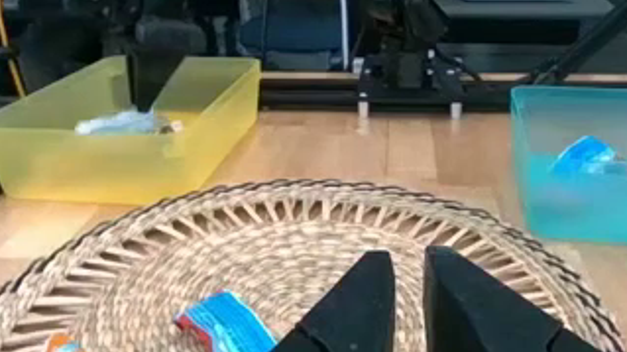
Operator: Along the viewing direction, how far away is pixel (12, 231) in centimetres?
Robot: ~51.5 cm
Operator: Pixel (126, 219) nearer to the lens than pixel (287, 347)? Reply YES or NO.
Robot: NO
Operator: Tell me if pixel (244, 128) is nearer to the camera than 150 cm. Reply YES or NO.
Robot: YES
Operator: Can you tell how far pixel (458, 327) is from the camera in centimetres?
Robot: ~8.1 cm
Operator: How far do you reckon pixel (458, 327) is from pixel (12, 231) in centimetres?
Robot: ~50.5 cm
